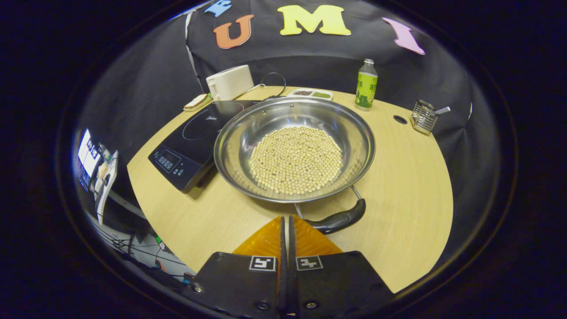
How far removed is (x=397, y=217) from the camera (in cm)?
17.2

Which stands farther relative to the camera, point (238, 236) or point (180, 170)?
point (180, 170)

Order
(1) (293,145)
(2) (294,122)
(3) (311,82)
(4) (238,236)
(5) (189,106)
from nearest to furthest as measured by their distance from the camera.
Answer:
(4) (238,236), (1) (293,145), (2) (294,122), (5) (189,106), (3) (311,82)

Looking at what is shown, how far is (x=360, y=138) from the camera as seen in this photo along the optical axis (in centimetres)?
23.6

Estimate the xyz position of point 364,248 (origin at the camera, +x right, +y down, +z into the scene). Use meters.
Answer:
(0.121, 0.148, 0.153)

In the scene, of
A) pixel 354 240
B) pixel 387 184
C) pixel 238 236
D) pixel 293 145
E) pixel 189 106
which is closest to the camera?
pixel 354 240

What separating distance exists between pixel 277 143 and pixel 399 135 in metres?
0.35

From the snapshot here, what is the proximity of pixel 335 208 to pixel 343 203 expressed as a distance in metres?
0.02

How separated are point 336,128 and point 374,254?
28.9cm

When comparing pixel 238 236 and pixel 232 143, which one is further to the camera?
pixel 232 143

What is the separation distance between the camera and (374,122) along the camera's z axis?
354mm

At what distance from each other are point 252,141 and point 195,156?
0.441ft

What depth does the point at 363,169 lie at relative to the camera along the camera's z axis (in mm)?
178

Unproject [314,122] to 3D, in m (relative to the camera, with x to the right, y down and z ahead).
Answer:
(0.071, -0.108, 0.318)

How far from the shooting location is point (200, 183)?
0.27m

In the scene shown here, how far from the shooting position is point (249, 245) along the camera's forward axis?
8.8cm

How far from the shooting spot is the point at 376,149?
0.28 meters

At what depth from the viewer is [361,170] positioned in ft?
0.59

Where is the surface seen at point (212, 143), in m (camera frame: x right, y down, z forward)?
(-0.161, -0.049, 0.282)

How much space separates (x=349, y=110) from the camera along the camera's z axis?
10.19 inches

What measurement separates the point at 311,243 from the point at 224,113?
0.42m

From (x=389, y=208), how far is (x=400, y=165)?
12.5cm

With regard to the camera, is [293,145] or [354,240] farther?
[293,145]
